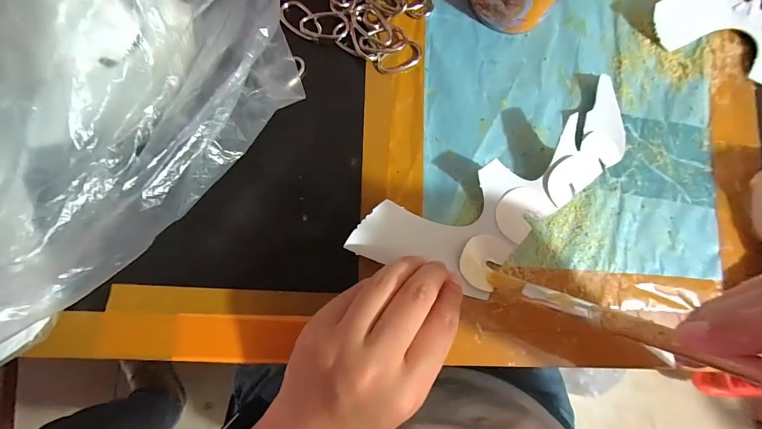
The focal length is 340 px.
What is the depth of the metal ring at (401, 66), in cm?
24.1
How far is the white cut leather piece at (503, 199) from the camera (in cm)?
22.5
